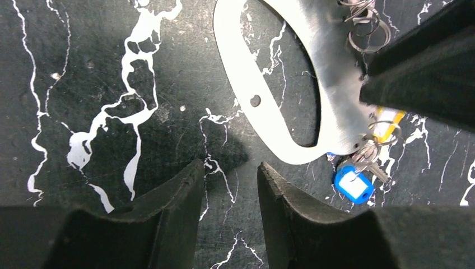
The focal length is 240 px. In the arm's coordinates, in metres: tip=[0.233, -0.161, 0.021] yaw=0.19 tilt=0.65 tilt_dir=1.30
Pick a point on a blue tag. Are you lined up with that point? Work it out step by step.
Blue tag: pixel (353, 184)
Going straight down, the gripper lands at: (226, 161)
Offset right in the image ≈ 0.106 m
Offset up in the image ≈ -0.033 m
Image right, in the arm's axes = (cos(yaw), sin(yaw)) = (cos(0.19), sin(0.19)) = (0.982, 0.189)
Image up, in the arm's axes = (-sin(yaw), cos(yaw)) = (-0.189, 0.982)
Move = offset right · image right + offset up · image up = 0.106 · (0.982, 0.189) + (-0.033) · (-0.189, 0.982) = (0.110, -0.012) m
New position = tip + move = (0.233, -0.161) + (0.110, -0.012) = (0.343, -0.173) m
Length of the move = √(0.110² + (-0.012)²) = 0.111 m
Lined up (within 0.02 m)? 0.111 ≥ 0.02, so no
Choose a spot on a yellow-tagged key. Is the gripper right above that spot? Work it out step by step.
Yellow-tagged key: pixel (383, 134)
Going straight down, the gripper lands at: (226, 161)
Offset right in the image ≈ 0.132 m
Offset up in the image ≈ 0.006 m
Image right, in the arm's axes = (cos(yaw), sin(yaw)) = (cos(0.19), sin(0.19)) = (0.982, 0.189)
Image up, in the arm's axes = (-sin(yaw), cos(yaw)) = (-0.189, 0.982)
Move = offset right · image right + offset up · image up = 0.132 · (0.982, 0.189) + 0.006 · (-0.189, 0.982) = (0.128, 0.031) m
New position = tip + move = (0.233, -0.161) + (0.128, 0.031) = (0.361, -0.130) m
Length of the move = √(0.128² + 0.031²) = 0.132 m
Lined up (within 0.02 m)? 0.132 ≥ 0.02, so no
